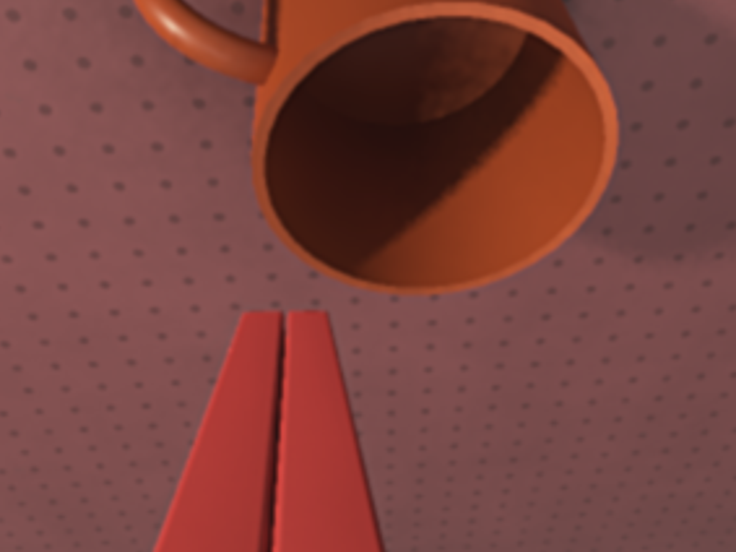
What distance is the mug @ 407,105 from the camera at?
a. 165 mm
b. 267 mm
b

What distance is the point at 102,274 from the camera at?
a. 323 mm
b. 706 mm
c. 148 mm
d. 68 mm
a

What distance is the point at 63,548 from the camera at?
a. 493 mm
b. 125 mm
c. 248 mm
a

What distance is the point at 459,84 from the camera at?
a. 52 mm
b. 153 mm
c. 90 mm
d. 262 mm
d

